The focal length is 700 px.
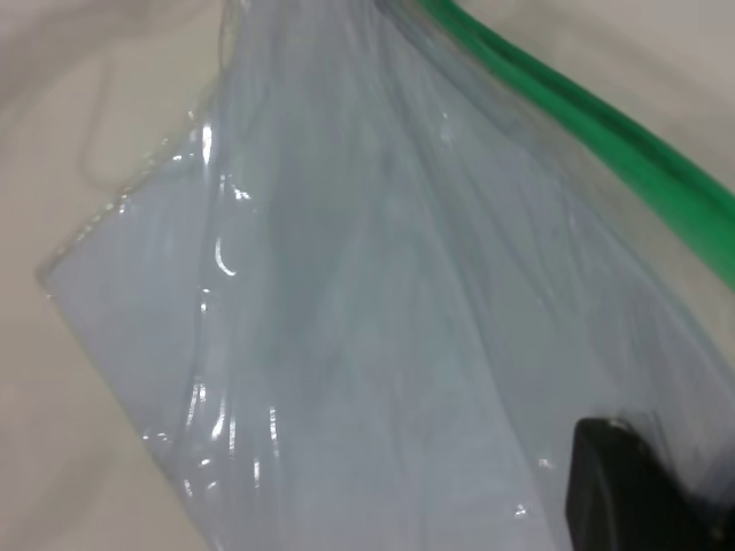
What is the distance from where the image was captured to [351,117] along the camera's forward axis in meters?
0.314

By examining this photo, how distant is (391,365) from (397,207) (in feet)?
0.219

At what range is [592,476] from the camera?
10.9 cm

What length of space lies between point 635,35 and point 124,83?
25.7 centimetres

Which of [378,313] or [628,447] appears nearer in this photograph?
[628,447]

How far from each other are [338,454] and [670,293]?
0.134m

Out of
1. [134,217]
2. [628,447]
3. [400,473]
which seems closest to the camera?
[628,447]

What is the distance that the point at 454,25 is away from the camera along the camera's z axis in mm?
322

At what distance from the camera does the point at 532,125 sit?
0.289 m

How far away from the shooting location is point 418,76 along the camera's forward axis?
312 millimetres

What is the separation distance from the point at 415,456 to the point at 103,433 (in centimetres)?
14.3

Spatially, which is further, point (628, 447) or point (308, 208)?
point (308, 208)

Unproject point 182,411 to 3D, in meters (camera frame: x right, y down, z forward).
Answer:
(-0.075, 0.055, 0.295)

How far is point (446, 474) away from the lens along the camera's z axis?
0.827 ft

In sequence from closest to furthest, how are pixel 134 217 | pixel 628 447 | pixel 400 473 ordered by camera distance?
1. pixel 628 447
2. pixel 400 473
3. pixel 134 217

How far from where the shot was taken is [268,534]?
0.866 feet

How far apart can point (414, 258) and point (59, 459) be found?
0.180m

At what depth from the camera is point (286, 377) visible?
0.937 feet

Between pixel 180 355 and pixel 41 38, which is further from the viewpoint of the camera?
pixel 41 38

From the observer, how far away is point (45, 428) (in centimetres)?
32.0

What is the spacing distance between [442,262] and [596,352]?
67 mm

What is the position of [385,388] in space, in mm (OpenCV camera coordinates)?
(9, 42, 270)

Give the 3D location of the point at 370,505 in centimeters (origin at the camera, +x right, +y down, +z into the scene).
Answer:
(0.3, 8.2, 25.6)
